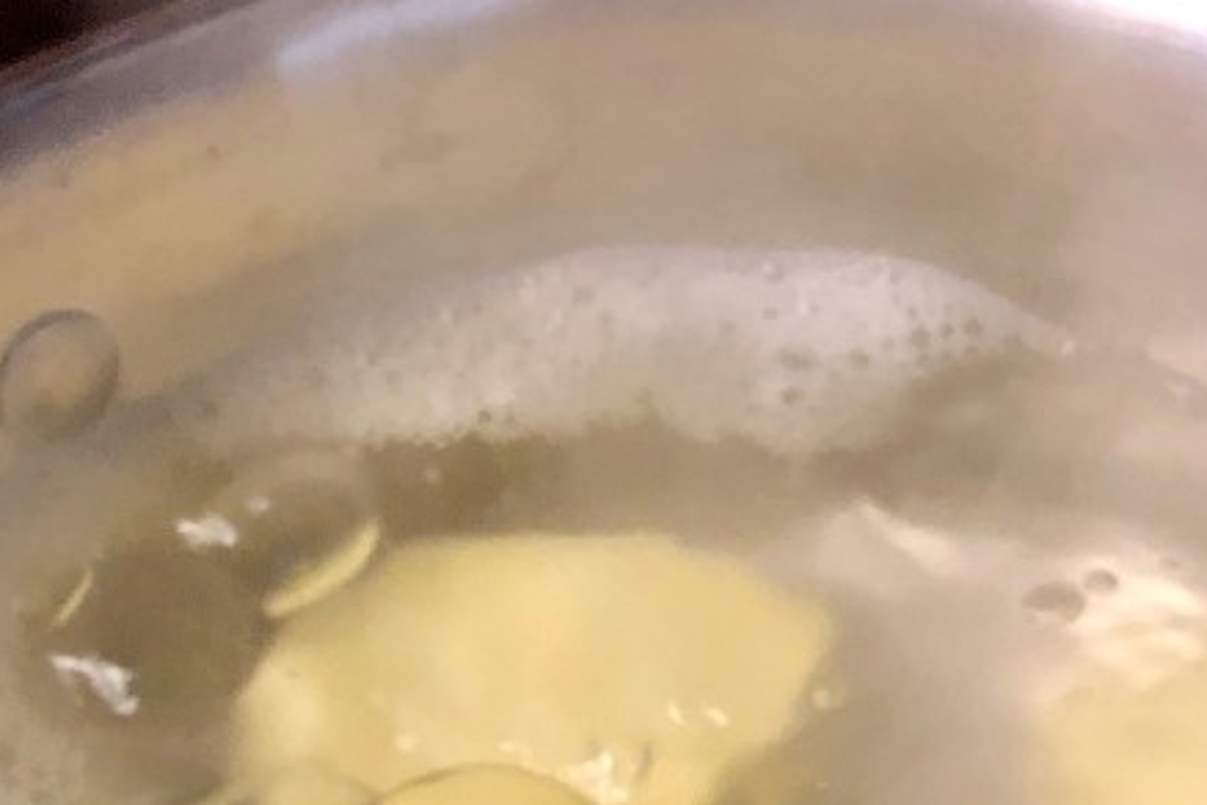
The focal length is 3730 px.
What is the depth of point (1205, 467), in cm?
38.9
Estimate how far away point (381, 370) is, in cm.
38.9
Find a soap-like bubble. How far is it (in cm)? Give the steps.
Location: (56, 379)
Edge pixels: (6, 434), (106, 323)
Size in pixels = sqrt((106 - 6)^2 + (434 - 323)^2) = 149 px
Real size ≈ 1.5 cm
Distance = focal length * real size / size in pixels = 3730 * 1.5 / 149 = 37.6 cm
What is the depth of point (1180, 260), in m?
0.379
